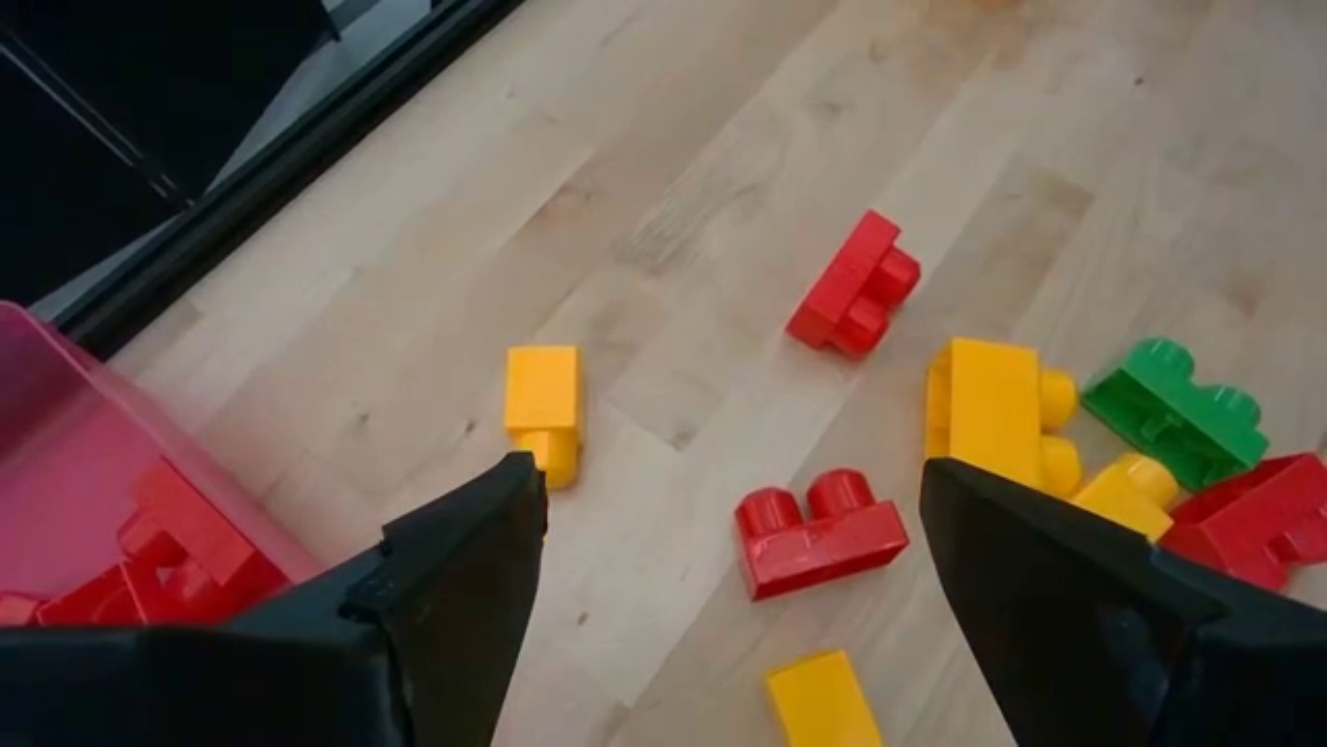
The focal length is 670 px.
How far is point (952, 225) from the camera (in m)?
0.359
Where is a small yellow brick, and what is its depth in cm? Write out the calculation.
Location: (544, 405)
Edges: (504, 418), (583, 418)
Apparent size = 583 - 504 = 79 px
Actual size ~ 3.3 cm
Depth = focal length * actual size / apparent size = 670 * 3.3 / 79 = 28.0 cm
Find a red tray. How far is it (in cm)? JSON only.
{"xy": [63, 447], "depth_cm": 31.2}
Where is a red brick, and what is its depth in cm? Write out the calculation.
Location: (822, 530)
Edges: (741, 549), (895, 507)
Apparent size = sqrt((895 - 741)**2 + (549 - 507)**2) = 160 px
Actual size ~ 6.5 cm
Depth = focal length * actual size / apparent size = 670 * 6.5 / 160 = 27.2 cm
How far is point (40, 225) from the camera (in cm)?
118.5
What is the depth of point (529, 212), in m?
0.362
